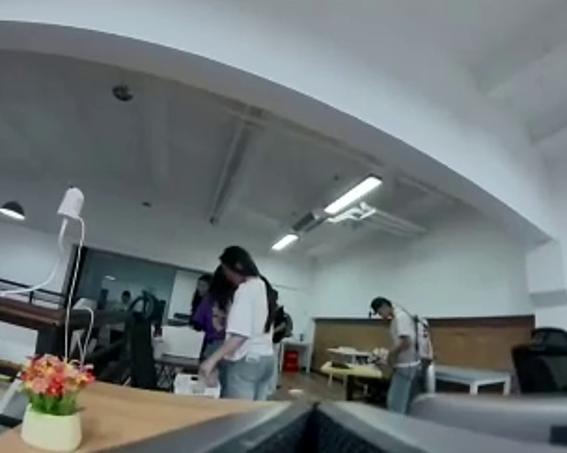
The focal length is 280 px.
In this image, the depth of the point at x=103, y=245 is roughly 195.2 inches.
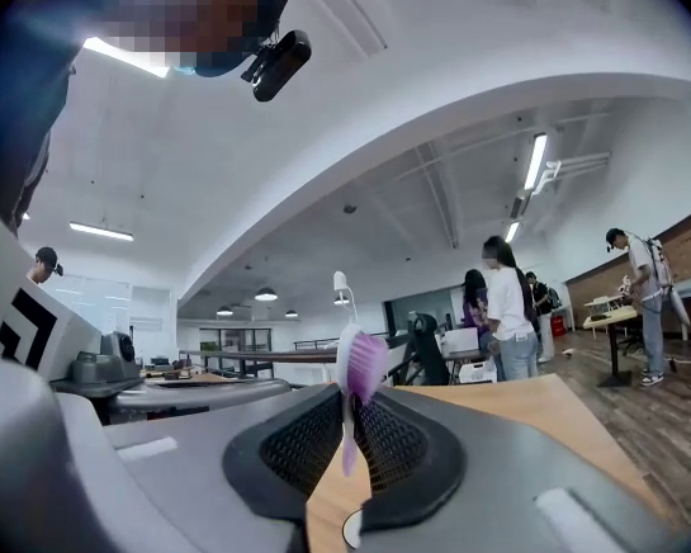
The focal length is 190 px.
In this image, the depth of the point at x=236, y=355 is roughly 62.4 inches.
